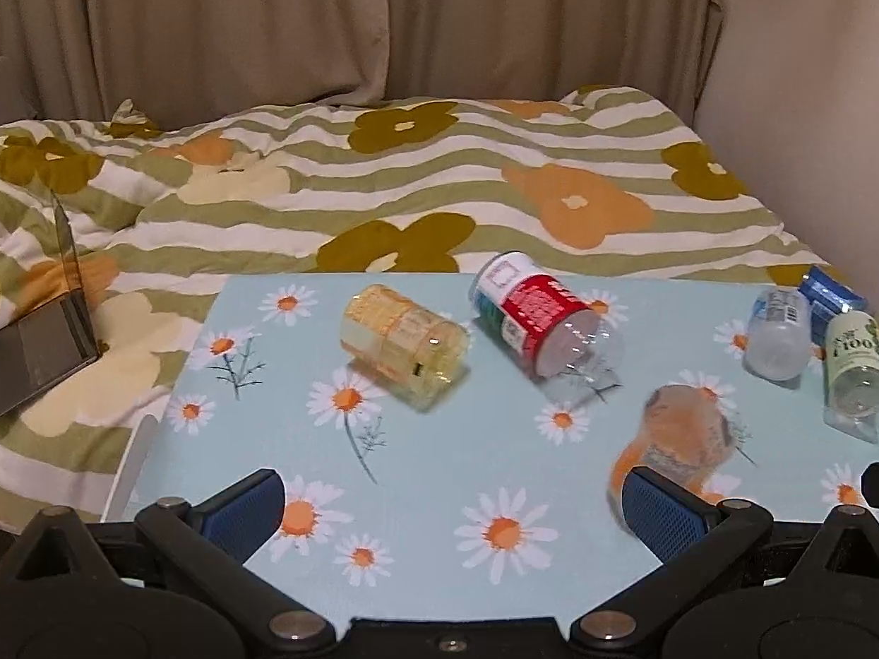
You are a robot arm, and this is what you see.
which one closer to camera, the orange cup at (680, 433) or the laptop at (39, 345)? the orange cup
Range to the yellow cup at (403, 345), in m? 0.356 m
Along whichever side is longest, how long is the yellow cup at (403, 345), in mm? 99 mm
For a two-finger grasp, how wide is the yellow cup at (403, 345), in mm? 59 mm
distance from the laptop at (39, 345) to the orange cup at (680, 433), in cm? 87.7 cm
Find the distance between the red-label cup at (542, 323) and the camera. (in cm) 37.2 cm
